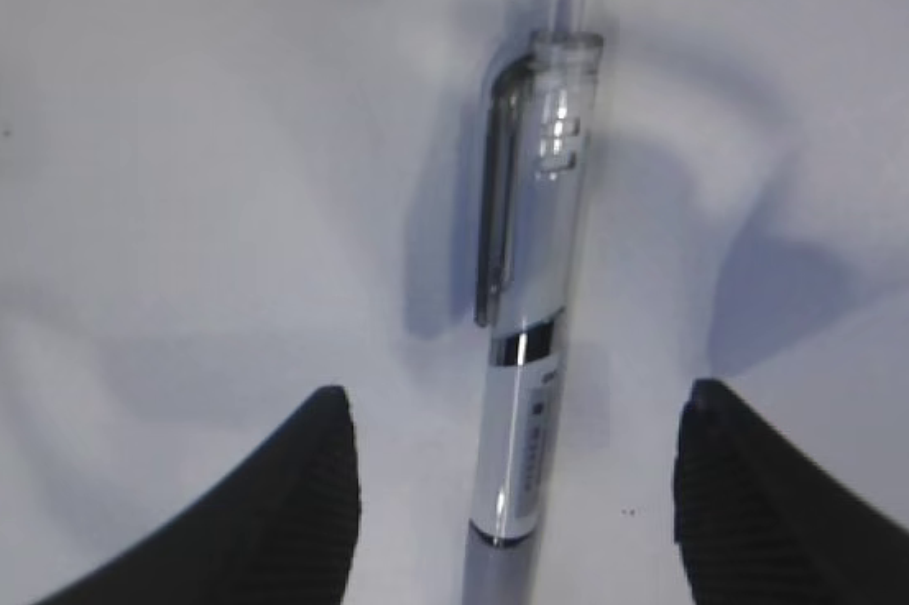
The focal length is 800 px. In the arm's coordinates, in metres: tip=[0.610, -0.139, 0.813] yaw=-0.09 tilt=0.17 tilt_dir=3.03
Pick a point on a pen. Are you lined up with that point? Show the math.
Pen: pixel (541, 99)
Going straight down, the gripper lands at: (515, 381)
Offset right in the picture: about 0.003 m
Offset up in the picture: about 0.044 m
Picture right, in the arm's axes = (cos(yaw), sin(yaw)) = (cos(-0.09), sin(-0.09)) = (0.996, -0.090)
Picture up, in the arm's axes = (-sin(yaw), cos(yaw)) = (0.090, 0.996)
Move = offset right * picture right + offset up * picture up = 0.003 * (0.996, -0.090) + 0.044 * (0.090, 0.996) = (0.007, 0.044) m
New position = tip + move = (0.610, -0.139) + (0.007, 0.044) = (0.617, -0.095) m
Distance to move = sqrt(0.007^2 + 0.044^2) = 0.045 m
Lined up (within 0.02 m)? 0.045 >= 0.02, so no
